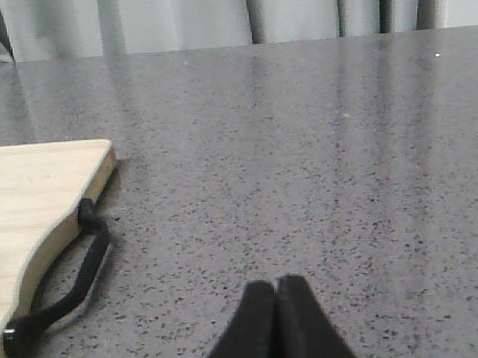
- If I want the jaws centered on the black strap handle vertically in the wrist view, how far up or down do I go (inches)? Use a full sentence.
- Measured in the wrist cam image, the black strap handle's vertical distance from the end effector's aim line is 2.6 inches down.
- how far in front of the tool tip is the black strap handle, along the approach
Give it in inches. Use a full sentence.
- Counting only the direction the gripper points, the black strap handle is ahead of the jaw tips by 3.4 inches.
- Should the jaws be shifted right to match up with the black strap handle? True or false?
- false
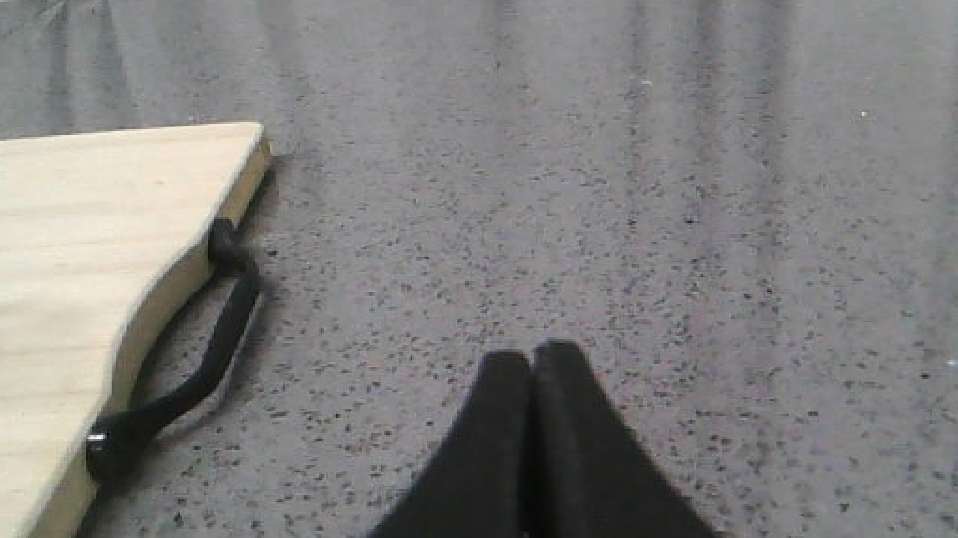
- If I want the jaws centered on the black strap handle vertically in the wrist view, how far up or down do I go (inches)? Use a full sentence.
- Measured in the wrist cam image, the black strap handle's vertical distance from the end effector's aim line is 2.7 inches down.
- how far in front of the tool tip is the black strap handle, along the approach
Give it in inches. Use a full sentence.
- Counting only the direction the gripper points, the black strap handle is ahead of the jaw tips by 3.4 inches.
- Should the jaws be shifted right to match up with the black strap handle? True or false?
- false
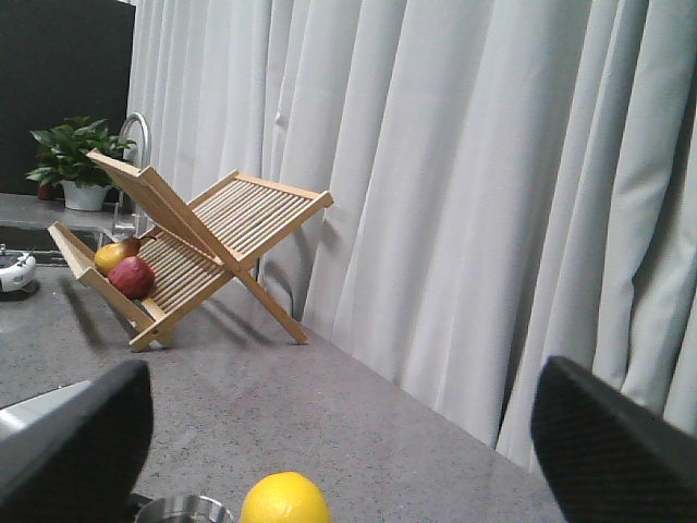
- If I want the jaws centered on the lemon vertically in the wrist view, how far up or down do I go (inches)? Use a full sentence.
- Measured in the wrist cam image, the lemon's vertical distance from the end effector's aim line is 8.9 inches down.
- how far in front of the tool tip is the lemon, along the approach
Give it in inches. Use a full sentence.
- Counting only the direction the gripper points, the lemon is ahead of the jaw tips by 7.6 inches.
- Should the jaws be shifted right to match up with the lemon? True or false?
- false
